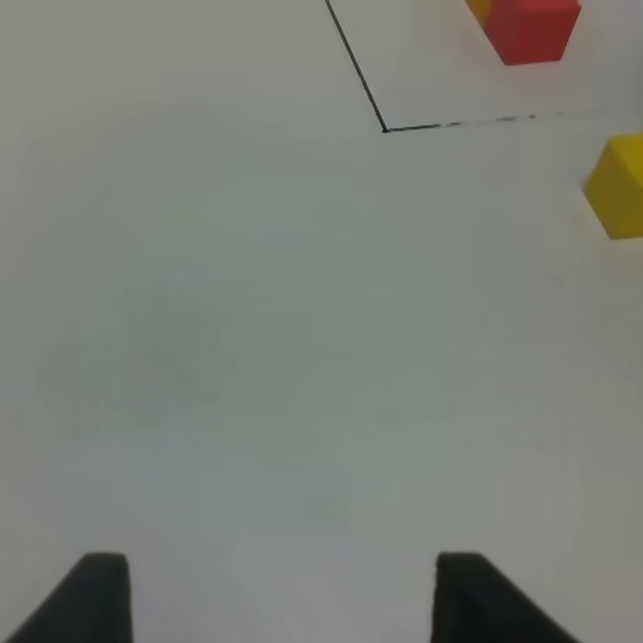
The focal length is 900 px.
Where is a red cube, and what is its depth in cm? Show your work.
Position in the image: (528, 30)
Endpoints: (487, 32), (570, 32)
Size in pixels = 570 - 487 = 83 px
Real size ≈ 5.4 cm
Depth = focal length · real size / size in pixels = 900 · 5.4 / 83 = 58.6 cm
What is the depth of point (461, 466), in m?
0.399
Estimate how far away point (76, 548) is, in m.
0.360
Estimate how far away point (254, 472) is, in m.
0.388
